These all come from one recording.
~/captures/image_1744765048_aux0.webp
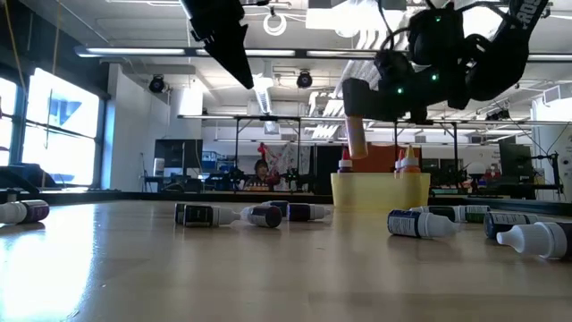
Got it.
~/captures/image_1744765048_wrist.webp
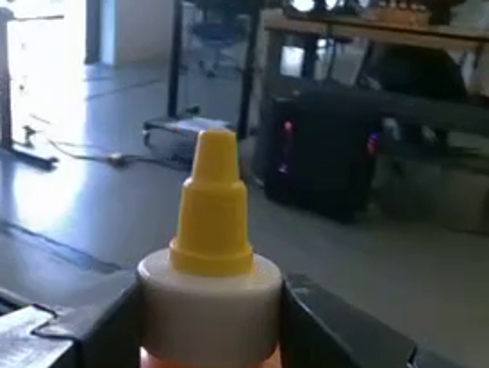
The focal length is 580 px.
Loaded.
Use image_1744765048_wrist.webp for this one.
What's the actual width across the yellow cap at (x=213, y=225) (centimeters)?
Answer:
1.1 cm.
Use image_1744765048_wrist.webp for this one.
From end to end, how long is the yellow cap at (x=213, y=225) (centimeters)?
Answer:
2.5 cm.
